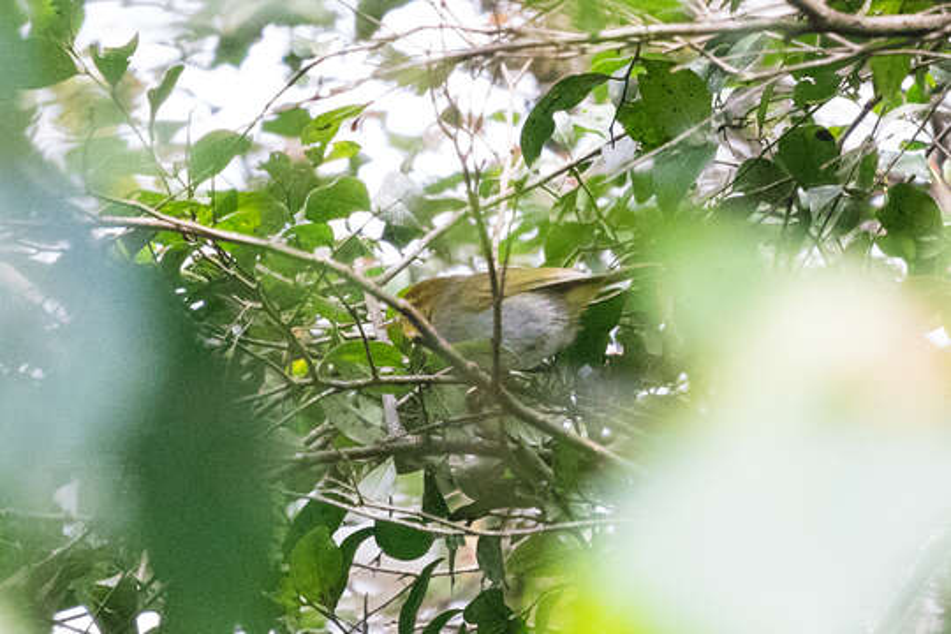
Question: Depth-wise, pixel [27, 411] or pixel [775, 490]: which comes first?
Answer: pixel [27, 411]

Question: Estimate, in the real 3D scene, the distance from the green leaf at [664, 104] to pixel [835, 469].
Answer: 14.2 cm

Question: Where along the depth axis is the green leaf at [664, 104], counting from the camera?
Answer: 50.9 cm

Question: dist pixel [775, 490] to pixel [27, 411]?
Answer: 23.6 cm

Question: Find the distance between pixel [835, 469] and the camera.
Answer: 46.7 cm

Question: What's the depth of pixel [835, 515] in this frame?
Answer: 45.5 cm

